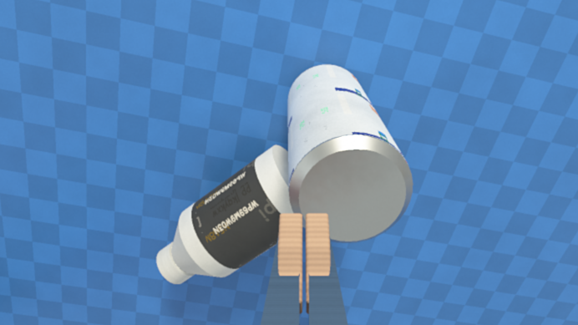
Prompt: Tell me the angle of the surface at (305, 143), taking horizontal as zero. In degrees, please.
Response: 90 deg

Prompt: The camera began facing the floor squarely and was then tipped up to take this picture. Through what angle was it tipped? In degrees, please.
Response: 26 deg

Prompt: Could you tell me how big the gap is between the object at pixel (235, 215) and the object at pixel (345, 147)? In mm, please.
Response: 18 mm

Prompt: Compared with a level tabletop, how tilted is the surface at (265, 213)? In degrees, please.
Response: 12 deg

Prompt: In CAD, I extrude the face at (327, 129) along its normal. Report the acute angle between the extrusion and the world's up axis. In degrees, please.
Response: 90 deg

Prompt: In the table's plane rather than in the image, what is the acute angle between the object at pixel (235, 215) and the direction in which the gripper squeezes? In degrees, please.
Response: 37 deg

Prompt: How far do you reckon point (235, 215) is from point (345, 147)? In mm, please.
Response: 128 mm

